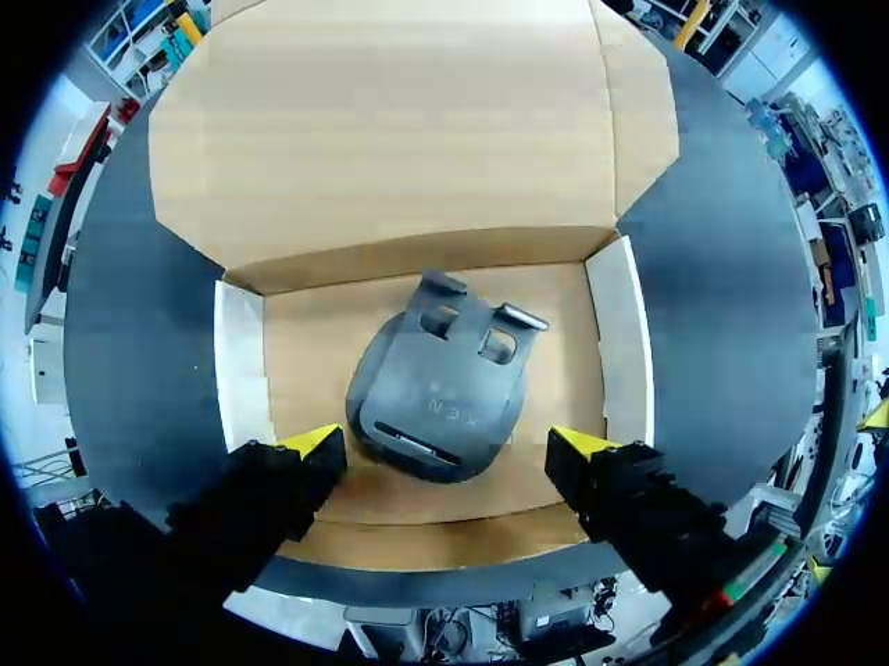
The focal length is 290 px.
The real width of the dark grey metal phone stand is roughly 3.0 inches.
From the viewpoint of this photo, the open cardboard box is 5.0 inches away.
Along the camera's viewing axis, the dark grey metal phone stand is 4.7 inches out.
